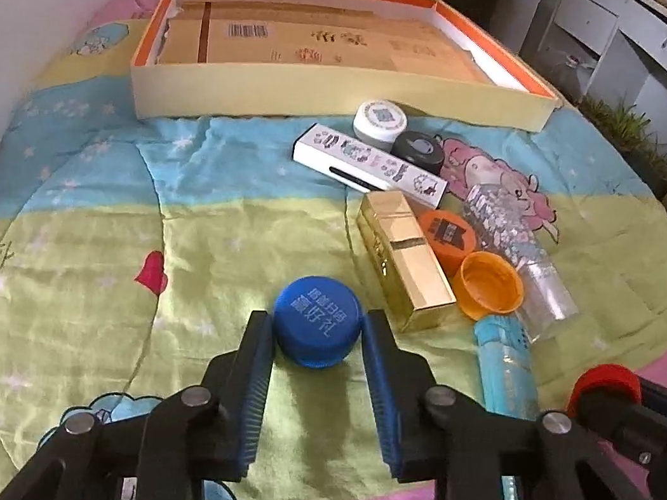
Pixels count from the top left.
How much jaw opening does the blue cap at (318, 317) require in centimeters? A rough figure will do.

3 cm.

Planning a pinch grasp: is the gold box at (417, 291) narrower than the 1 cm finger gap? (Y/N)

N.

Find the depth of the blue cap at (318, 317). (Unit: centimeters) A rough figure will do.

12 cm.

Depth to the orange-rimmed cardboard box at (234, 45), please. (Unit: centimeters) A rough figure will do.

27 cm.

